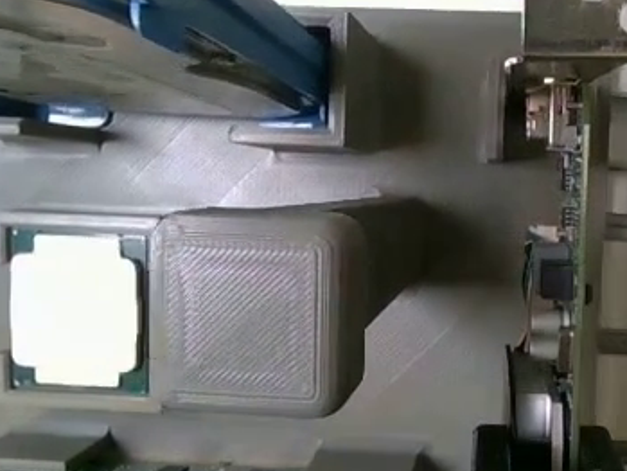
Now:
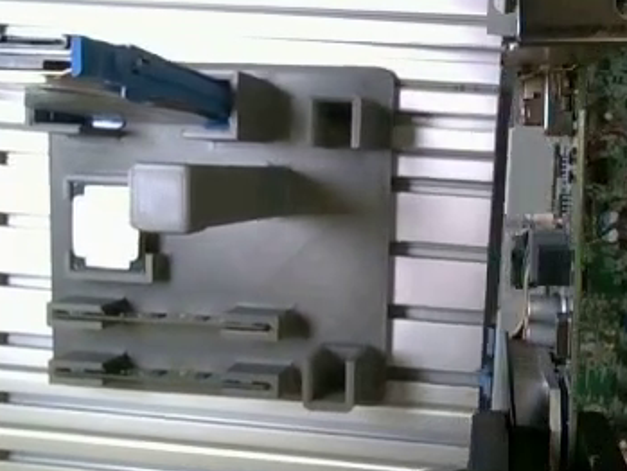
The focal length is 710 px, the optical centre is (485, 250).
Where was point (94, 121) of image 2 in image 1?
[50, 113]
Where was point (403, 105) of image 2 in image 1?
[624, 87]
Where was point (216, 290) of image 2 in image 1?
[279, 421]
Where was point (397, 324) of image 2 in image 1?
out of view
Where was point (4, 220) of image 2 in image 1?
out of view
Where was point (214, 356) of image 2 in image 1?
out of view
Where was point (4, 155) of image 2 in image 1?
out of view
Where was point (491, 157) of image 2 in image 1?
out of view
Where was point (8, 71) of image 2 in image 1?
out of view
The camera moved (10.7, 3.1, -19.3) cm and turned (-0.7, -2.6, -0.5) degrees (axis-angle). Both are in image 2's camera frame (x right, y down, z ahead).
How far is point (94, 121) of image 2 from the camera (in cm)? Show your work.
Same point in image 1: (50, 113)
Lens distortion: too large to triangulate
Depth: about 42.6 cm
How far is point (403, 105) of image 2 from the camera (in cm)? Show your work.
Same point in image 1: (624, 87)
Lens distortion: small
Without the rotation = (624, 87) rotated by (0.7, 2.6, 0.5) degrees = (660, 78)
Disparity in x = 660 - 403 = 257 px
Pixels from centre = 660 - 485 = 175 px
Depth = (focal length * move right - pixels from centre * move ahead) / disparity = (710 * 10.7 - 175 * (-19.3)) / 257 = (7597 - (-3377.5)) / 257 = 10974.5 / 257 = 42.7 cm
